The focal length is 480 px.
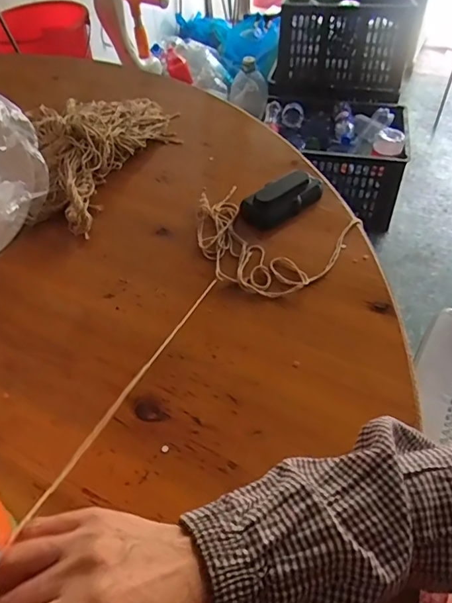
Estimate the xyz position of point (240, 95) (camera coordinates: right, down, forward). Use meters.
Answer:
(0.053, -0.754, 1.737)

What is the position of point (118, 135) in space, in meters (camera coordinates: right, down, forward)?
(-0.144, -0.222, 0.631)

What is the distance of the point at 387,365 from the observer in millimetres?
439

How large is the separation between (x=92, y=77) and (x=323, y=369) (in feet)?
2.24

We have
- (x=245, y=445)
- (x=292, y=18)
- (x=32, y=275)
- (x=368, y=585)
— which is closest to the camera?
(x=368, y=585)

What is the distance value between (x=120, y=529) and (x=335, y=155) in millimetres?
1411

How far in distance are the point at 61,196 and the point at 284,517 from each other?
44.1 cm

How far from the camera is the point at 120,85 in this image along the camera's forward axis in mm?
818

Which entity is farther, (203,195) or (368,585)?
(203,195)

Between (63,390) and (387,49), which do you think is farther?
(387,49)

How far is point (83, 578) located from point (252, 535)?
0.09 m

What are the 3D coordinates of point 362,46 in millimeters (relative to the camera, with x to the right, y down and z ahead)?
(440, -825, 1534)

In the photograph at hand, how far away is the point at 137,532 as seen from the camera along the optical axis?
10.49 inches

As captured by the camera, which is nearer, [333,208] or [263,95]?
[333,208]

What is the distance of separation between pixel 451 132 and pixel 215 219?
187.5 cm

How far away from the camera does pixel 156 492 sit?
1.225 ft

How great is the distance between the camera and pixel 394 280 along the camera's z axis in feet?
4.90

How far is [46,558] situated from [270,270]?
0.34 metres

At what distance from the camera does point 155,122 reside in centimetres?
69.7

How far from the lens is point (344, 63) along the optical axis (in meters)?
1.57

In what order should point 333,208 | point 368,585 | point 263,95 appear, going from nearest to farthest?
point 368,585, point 333,208, point 263,95

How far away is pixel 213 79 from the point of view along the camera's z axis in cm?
175.8

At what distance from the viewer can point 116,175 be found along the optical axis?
633 mm
